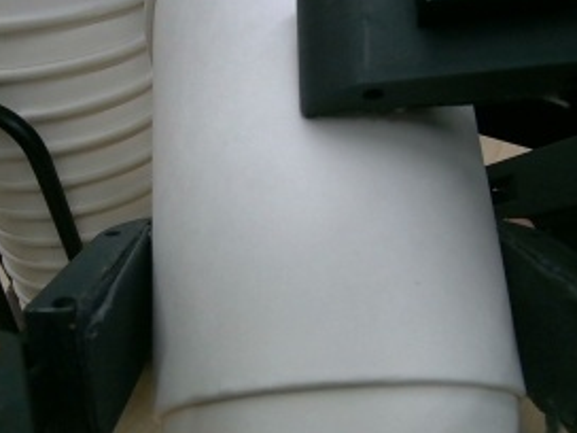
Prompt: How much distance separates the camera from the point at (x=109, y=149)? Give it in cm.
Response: It's 16.2 centimetres away.

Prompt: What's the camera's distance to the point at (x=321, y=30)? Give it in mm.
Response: I'd estimate 67 millimetres.

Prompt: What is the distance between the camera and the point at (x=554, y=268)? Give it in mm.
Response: That's 74 millimetres.

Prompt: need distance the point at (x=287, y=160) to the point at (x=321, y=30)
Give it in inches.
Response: Somewhere around 0.8 inches.

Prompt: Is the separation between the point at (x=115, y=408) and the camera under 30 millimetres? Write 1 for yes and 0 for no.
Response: 0

